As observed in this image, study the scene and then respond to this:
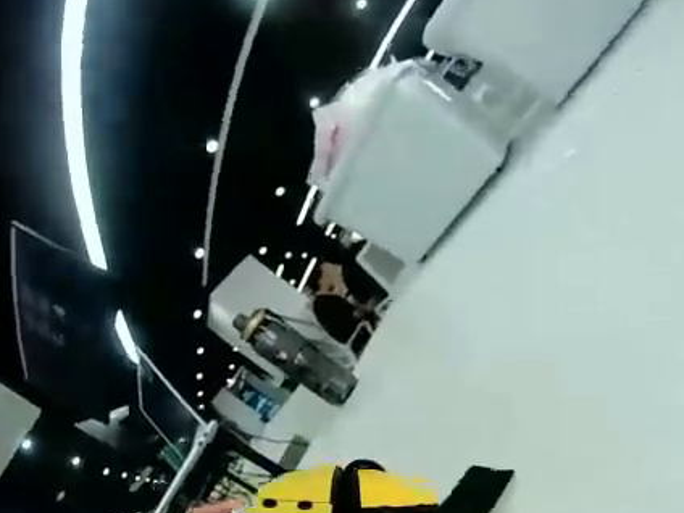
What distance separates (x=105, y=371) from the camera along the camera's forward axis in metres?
0.726

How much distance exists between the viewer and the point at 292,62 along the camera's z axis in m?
3.511

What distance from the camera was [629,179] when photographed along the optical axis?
0.160 metres

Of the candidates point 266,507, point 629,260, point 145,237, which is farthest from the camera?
point 145,237

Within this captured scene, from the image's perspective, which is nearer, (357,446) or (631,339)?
(631,339)

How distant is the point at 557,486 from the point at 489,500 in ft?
0.103

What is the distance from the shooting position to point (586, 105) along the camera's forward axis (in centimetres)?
31.9

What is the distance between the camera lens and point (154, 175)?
2930 mm

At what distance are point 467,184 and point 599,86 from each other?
14.04 inches

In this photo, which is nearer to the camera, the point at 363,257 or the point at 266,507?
the point at 266,507

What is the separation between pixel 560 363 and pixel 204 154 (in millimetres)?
3798

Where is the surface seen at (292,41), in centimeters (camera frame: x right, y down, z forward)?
(-55.6, -242.3, 323.3)

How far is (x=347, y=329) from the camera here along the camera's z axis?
10.780 ft

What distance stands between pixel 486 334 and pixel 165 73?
2.985 m

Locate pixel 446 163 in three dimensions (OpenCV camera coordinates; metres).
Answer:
(0.201, -0.187, 0.633)

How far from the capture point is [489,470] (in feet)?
0.404

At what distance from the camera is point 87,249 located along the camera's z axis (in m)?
2.074

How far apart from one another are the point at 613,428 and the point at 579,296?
0.297ft

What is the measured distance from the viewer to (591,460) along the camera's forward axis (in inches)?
3.19

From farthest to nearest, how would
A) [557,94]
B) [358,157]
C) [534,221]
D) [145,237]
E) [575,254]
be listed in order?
1. [145,237]
2. [358,157]
3. [557,94]
4. [534,221]
5. [575,254]

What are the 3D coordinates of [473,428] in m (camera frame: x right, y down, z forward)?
(0.078, 0.099, 0.172)

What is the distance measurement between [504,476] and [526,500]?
1.9 cm

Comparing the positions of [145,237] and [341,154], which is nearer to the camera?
[341,154]
